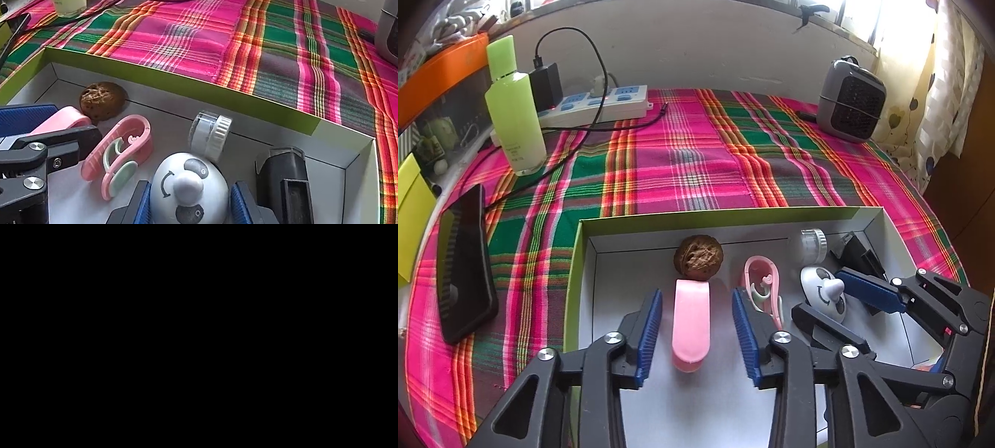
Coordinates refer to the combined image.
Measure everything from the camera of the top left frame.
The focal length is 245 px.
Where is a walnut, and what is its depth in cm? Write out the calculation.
Location: (103, 100)
Endpoints: (96, 82), (110, 119)
Apparent size = sqrt((110 - 96)**2 + (119 - 82)**2) = 40 px
Physical size ~ 2.5 cm
Distance = focal length * physical size / apparent size = 245 * 2.5 / 40 = 15.3 cm
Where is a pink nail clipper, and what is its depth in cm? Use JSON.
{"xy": [120, 156], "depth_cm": 12.1}
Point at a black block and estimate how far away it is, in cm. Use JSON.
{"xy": [286, 182], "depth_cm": 10.6}
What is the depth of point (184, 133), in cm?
15.3
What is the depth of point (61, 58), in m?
0.16
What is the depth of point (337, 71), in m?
0.20
